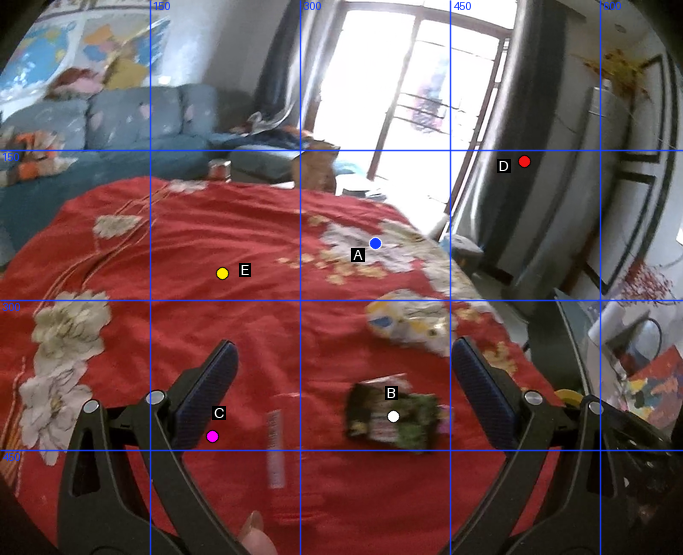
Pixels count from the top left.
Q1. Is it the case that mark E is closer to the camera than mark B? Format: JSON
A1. {"result": false}

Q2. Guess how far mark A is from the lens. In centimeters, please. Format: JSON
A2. {"result_cm": 48.4}

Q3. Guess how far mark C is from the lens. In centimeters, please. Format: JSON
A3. {"result_cm": 14.3}

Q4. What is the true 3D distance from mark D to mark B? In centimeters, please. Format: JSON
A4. {"result_cm": 200.2}

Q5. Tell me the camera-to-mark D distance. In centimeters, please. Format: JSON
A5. {"result_cm": 143.0}

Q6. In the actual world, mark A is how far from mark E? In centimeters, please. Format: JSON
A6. {"result_cm": 28.6}

